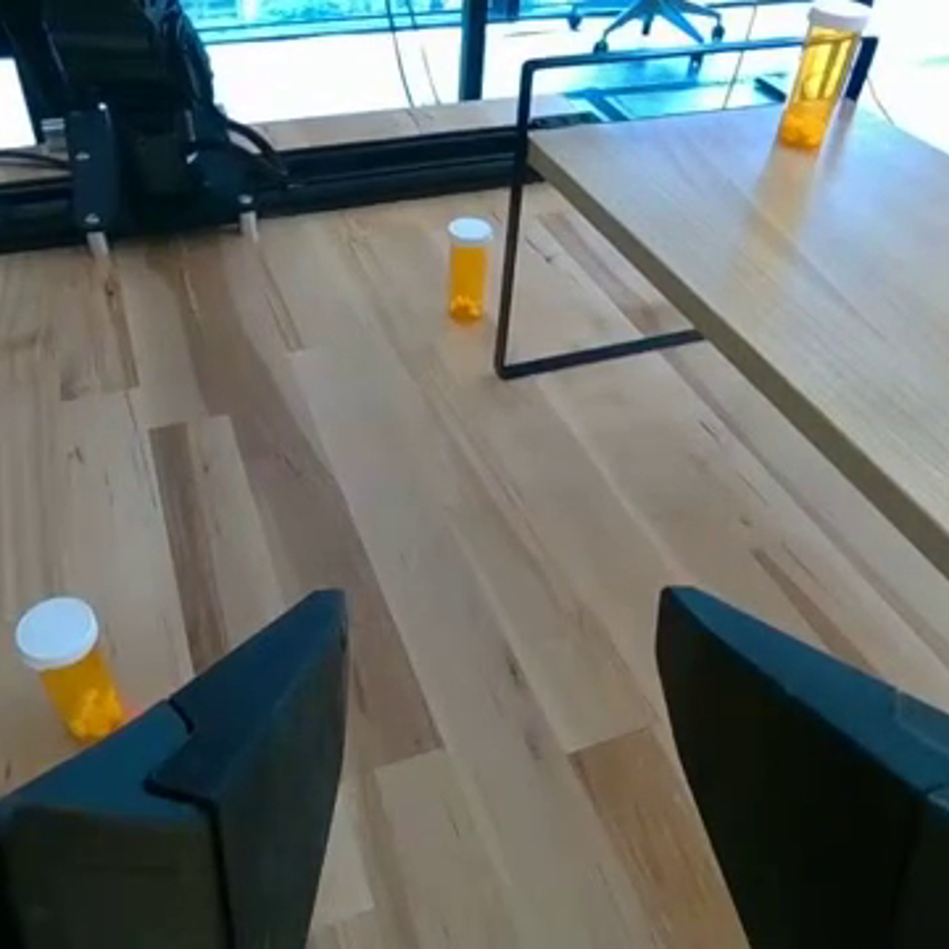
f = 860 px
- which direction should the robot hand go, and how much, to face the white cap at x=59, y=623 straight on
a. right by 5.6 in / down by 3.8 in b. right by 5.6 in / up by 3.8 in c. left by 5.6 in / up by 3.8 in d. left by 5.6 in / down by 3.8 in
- d
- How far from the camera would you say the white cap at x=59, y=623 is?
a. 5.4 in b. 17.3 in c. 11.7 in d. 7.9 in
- c
